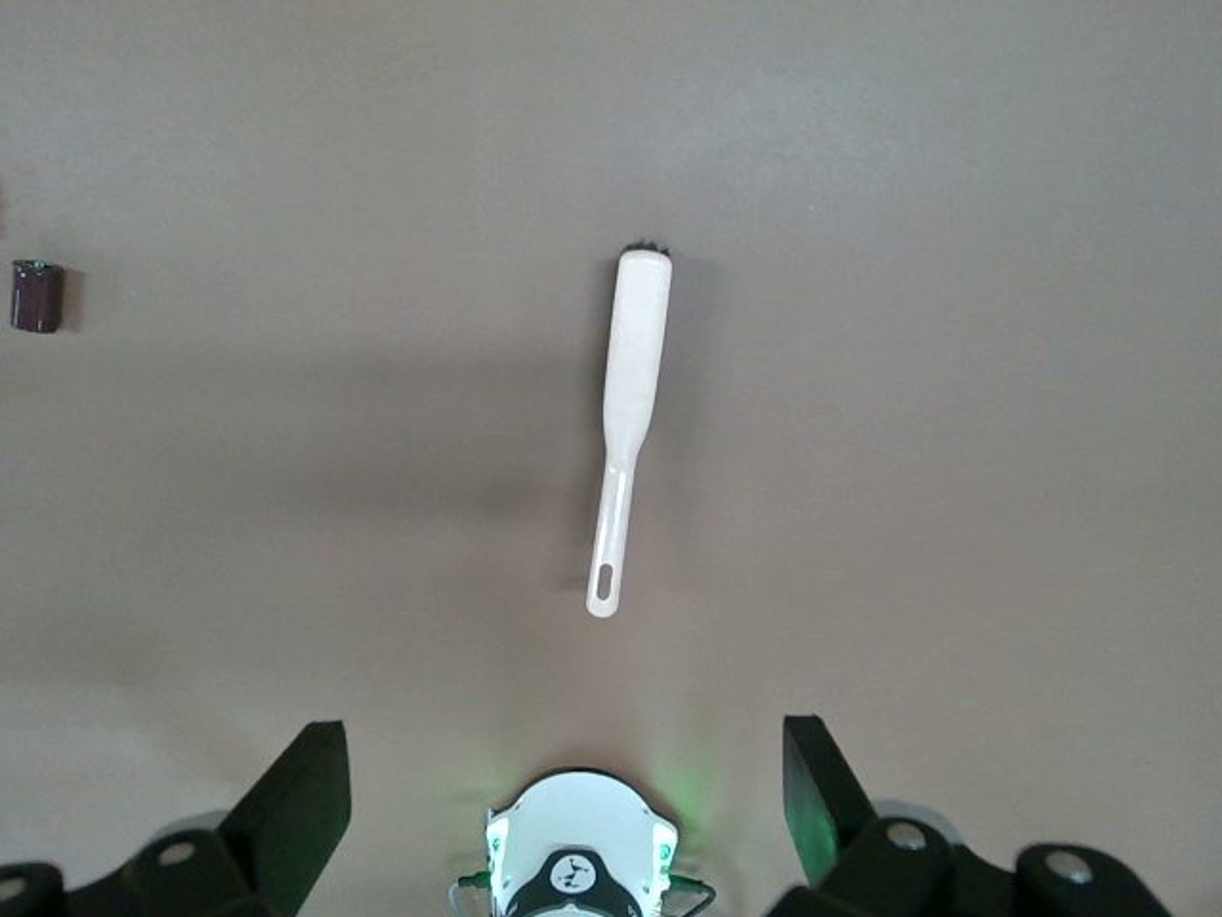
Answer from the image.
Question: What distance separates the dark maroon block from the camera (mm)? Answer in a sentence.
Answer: In this image, the depth of the dark maroon block is roughly 580 mm.

